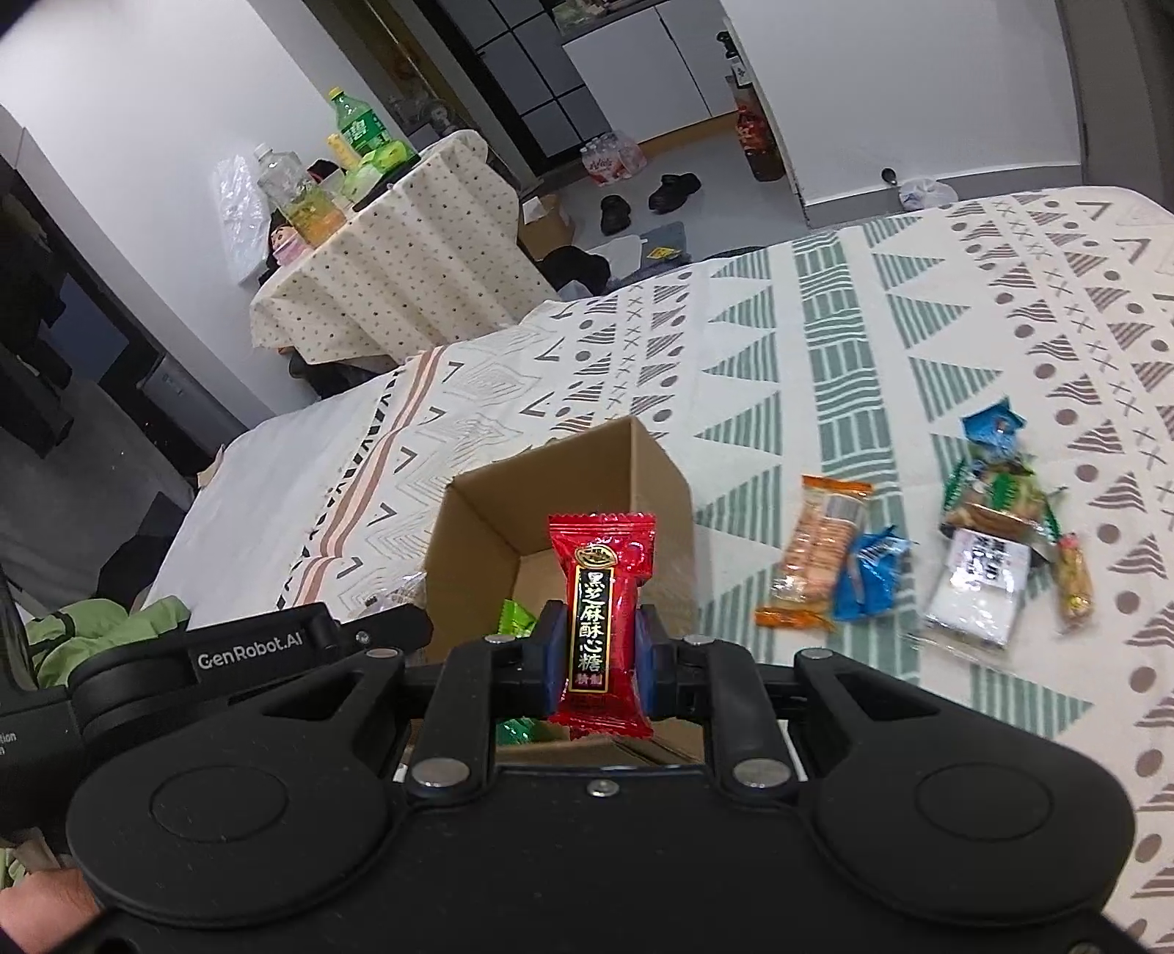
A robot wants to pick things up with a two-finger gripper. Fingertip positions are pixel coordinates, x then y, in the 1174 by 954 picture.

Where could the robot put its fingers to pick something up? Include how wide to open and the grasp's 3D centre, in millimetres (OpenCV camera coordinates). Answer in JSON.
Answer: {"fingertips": [[773, 573], [905, 528]], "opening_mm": 88, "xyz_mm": [144, 42, 308]}

